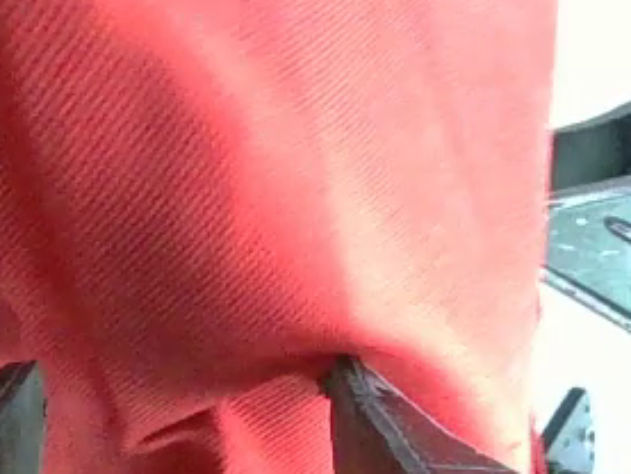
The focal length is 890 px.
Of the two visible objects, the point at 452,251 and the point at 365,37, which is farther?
the point at 452,251

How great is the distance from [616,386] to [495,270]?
564 mm

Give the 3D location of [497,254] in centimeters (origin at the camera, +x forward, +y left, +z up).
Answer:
(18.3, -3.5, -0.4)

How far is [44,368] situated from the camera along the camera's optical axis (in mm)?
138

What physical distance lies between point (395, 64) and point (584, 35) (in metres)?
0.49

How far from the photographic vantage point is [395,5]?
152mm

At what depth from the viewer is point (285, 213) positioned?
0.428 ft

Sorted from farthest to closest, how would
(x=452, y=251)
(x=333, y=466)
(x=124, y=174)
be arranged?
1. (x=452, y=251)
2. (x=333, y=466)
3. (x=124, y=174)

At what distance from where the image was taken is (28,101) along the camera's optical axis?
0.364 feet

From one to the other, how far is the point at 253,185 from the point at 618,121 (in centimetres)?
26.1

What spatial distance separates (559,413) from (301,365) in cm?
50.3

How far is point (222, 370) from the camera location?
138 mm

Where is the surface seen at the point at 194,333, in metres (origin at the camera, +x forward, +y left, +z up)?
(0.133, 0.018, -0.015)

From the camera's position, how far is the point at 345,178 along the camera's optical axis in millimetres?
143

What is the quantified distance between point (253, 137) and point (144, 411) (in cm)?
4.8

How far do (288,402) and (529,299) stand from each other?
0.07 m

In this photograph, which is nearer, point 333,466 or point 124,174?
point 124,174

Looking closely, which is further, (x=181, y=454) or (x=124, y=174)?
(x=181, y=454)

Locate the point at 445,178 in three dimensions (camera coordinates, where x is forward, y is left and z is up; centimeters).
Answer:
(16.8, -2.3, 1.0)

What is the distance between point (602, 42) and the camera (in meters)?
0.63

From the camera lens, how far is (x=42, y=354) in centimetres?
13.7

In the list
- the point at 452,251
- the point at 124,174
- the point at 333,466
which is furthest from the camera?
the point at 452,251

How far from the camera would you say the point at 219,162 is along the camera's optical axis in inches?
4.77
